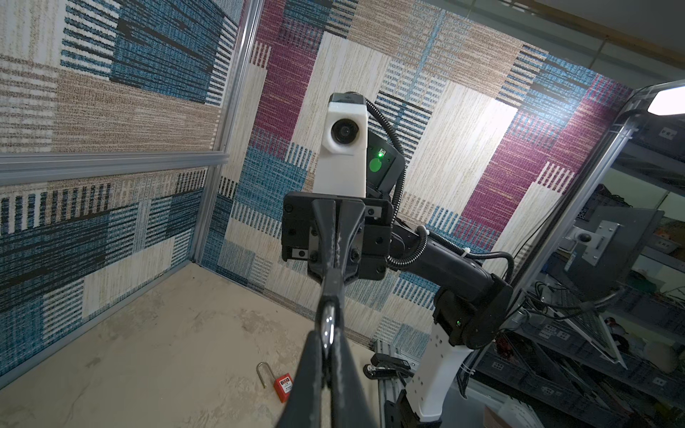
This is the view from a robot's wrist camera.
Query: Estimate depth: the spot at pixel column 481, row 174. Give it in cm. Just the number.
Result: 68.9
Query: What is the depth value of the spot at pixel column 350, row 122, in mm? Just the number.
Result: 191
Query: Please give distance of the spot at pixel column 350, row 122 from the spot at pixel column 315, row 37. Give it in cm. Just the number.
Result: 62.1
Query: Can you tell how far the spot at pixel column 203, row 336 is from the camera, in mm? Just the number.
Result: 623
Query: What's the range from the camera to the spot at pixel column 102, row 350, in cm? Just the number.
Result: 50.9
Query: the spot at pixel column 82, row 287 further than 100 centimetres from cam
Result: No.
